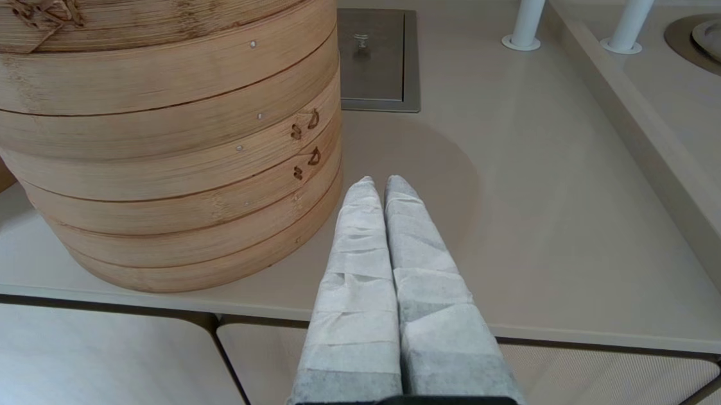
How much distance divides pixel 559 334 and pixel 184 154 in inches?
8.92

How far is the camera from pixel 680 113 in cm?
41.6

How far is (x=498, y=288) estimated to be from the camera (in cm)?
26.1

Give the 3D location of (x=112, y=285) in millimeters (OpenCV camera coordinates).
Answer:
(-157, 52, 254)

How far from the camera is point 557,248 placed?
277mm

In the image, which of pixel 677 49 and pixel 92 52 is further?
pixel 677 49

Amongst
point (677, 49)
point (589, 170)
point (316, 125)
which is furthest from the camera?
point (677, 49)

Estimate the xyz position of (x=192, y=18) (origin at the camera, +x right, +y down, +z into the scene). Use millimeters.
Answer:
(-66, -72, 158)

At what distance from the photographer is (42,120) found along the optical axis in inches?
6.80

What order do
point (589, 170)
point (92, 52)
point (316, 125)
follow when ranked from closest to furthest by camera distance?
point (92, 52) → point (316, 125) → point (589, 170)

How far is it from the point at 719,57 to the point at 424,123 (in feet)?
1.271

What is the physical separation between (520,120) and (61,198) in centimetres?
34.7

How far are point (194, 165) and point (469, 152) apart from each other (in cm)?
22.9

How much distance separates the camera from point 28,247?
0.904ft

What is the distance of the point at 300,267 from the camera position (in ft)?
0.865

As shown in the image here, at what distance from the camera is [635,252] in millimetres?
275

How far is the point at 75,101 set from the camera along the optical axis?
0.166 meters

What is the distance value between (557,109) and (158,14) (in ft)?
1.121

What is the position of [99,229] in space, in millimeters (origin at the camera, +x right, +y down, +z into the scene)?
(-138, 14, 212)

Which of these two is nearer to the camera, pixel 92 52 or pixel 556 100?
pixel 92 52

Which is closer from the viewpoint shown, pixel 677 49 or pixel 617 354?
pixel 617 354

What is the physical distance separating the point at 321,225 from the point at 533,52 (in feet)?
1.046

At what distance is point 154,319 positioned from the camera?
26.9cm
